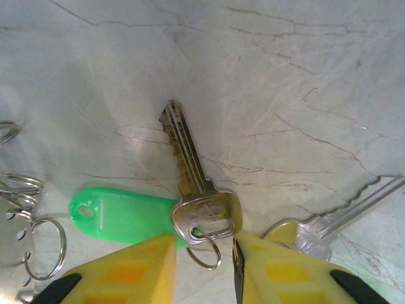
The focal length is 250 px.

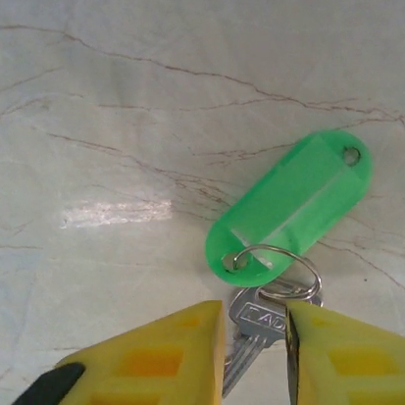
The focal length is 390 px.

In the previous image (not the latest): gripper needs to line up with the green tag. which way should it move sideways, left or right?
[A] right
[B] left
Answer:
[B] left
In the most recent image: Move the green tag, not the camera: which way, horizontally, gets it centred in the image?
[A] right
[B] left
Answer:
[B] left
